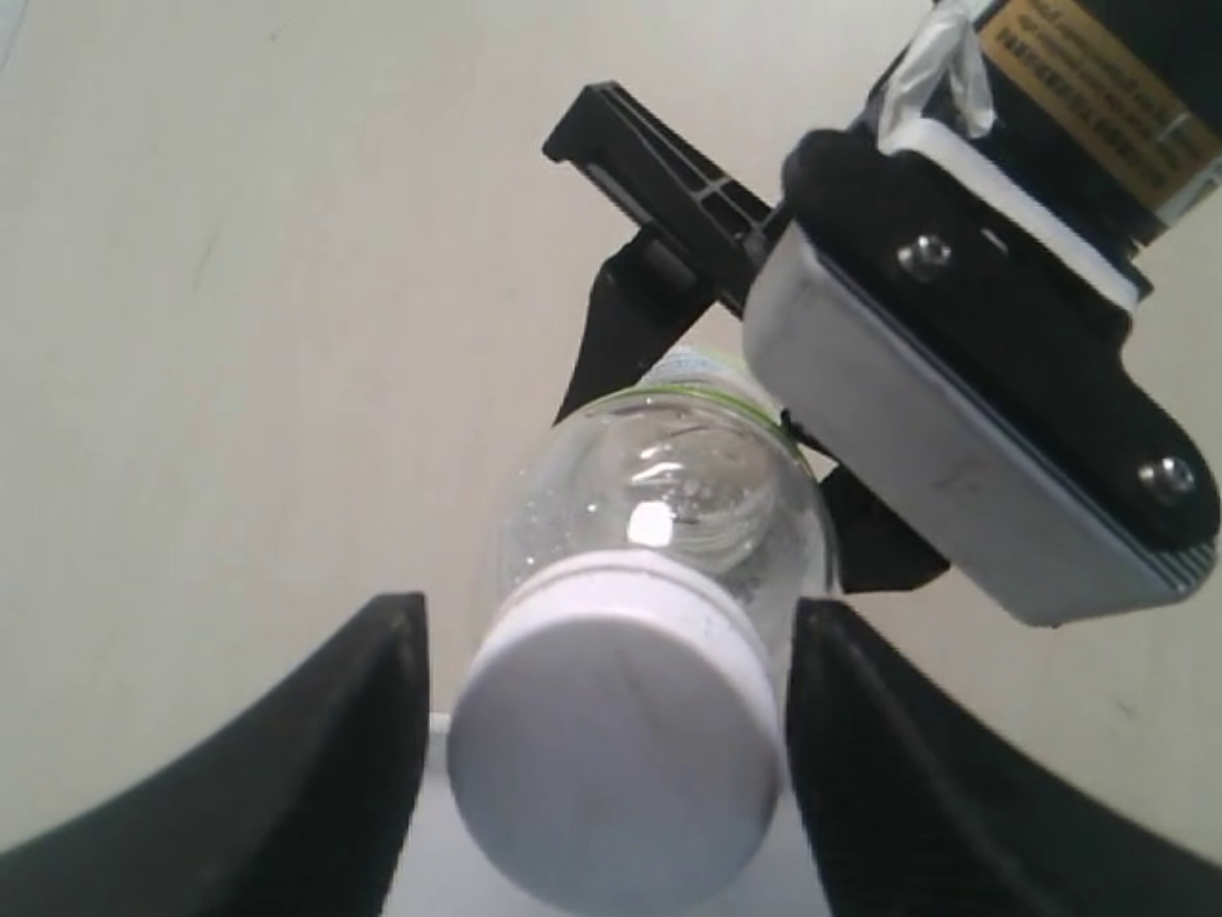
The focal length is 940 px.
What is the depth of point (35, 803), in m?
0.332
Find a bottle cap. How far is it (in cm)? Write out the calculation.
Position in the image: (617, 749)
Opposite edges: (470, 673), (775, 798)
Apparent span = sqrt((775 - 470)^2 + (798 - 673)^2) = 330 px
Actual span: about 3.8 cm
Depth = focal length * actual span / apparent span = 940 * 3.8 / 330 = 10.8 cm
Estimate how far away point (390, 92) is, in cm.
41.3
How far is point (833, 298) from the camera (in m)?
0.130
